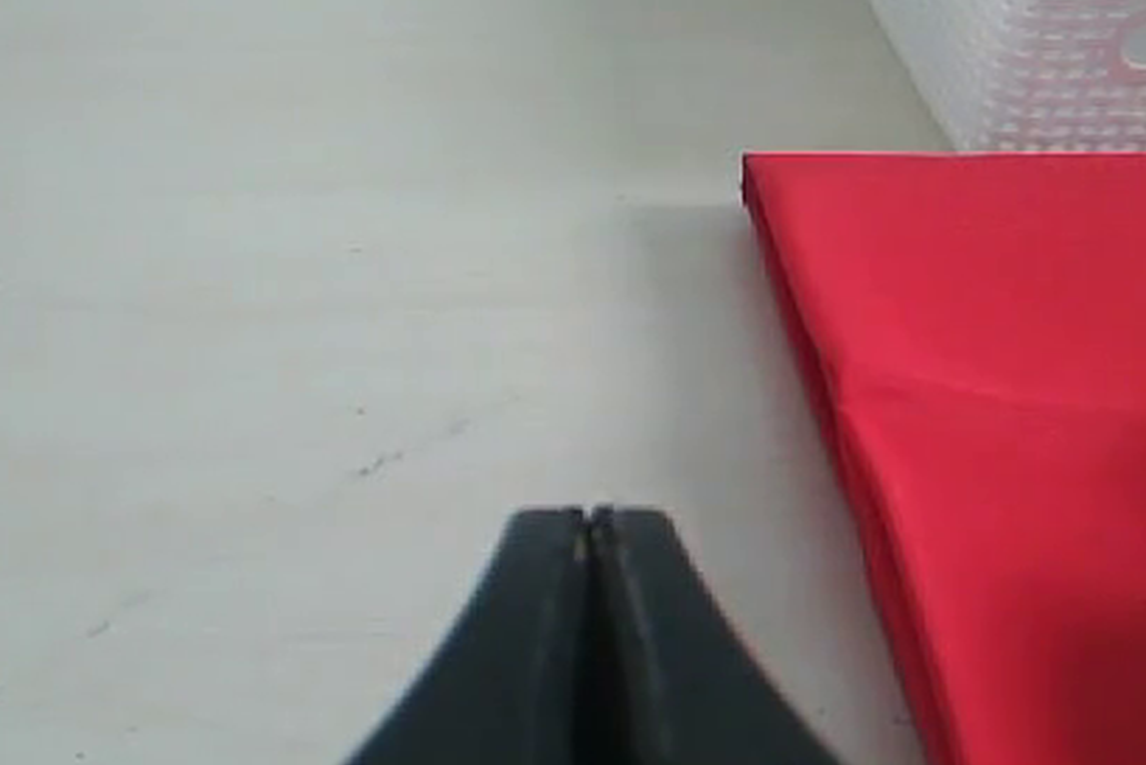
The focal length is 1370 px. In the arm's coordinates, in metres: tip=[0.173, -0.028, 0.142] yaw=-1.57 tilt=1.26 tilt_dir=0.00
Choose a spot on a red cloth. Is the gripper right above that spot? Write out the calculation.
Red cloth: pixel (1110, 388)
Going straight down, the gripper lands: below the image
Error right in the image: about 0.146 m
Error up in the image: about 0.207 m
Image right, in the arm's axes = (cos(yaw), sin(yaw)) = (cos(-1.57), sin(-1.57)) = (0.001, -1.000)
Image up, in the arm's axes = (-sin(yaw), cos(yaw)) = (1.000, 0.001)
Move = error right * image right + error up * image up = 0.146 * (0.001, -1.000) + 0.207 * (1.000, 0.001) = (0.207, -0.146) m
New position = tip + move = (0.173, -0.028) + (0.207, -0.146) = (0.380, -0.174) m
Distance to move = sqrt(0.207^2 + (-0.146)^2) = 0.253 m
Lined up (within 0.02 m)? 0.253 >= 0.02, so no
